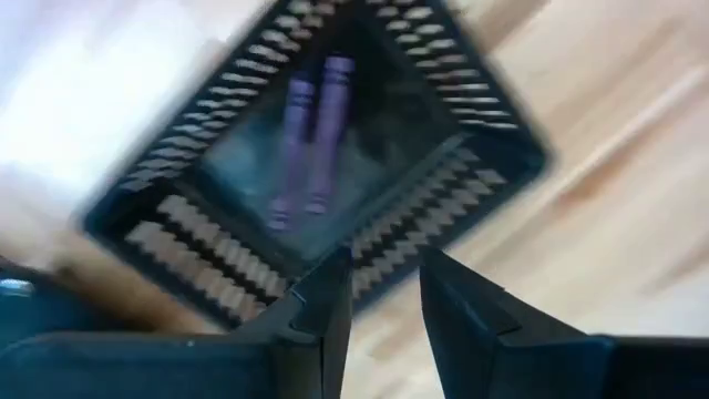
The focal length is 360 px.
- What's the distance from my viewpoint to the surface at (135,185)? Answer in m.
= 0.144
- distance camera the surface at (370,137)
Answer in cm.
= 18.2
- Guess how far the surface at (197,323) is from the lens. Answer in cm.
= 22.1
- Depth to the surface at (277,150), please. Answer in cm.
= 18.1
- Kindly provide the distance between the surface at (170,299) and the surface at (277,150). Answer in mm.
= 116
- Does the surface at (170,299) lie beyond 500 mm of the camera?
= No.
